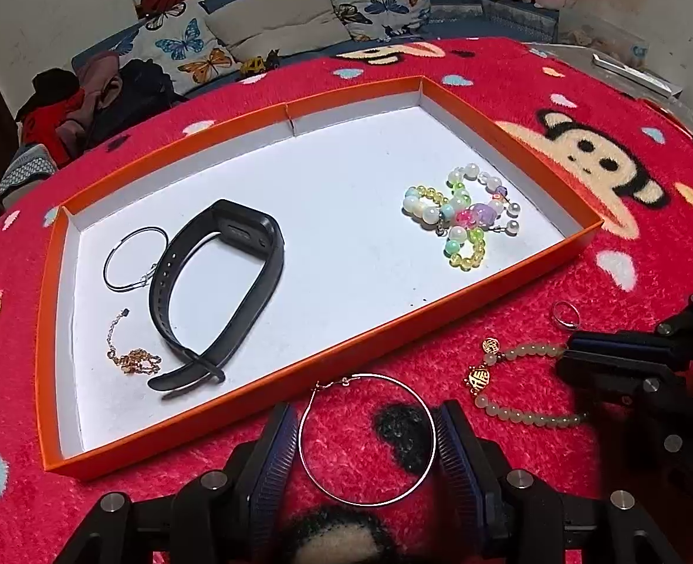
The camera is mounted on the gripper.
Compute the depth of the spot at [632, 171] in camera coordinates.
a) 0.226 m
b) 0.494 m
a

Camera-to-spot at [375, 429] range?
a) 0.091 m
b) 0.303 m
c) 0.135 m
d) 0.203 m
c

dist the spot at [632, 171] to the spot at [620, 80]?
a) 0.184 m
b) 0.346 m
b

How far from the camera would you say the spot at [514, 81] is?
a) 0.058 m
b) 0.182 m
c) 0.322 m
d) 0.103 m
c

